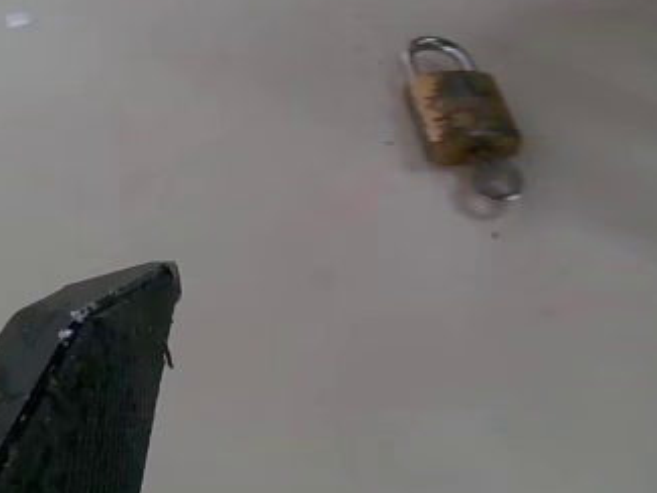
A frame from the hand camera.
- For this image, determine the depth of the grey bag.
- I don't see a grey bag.
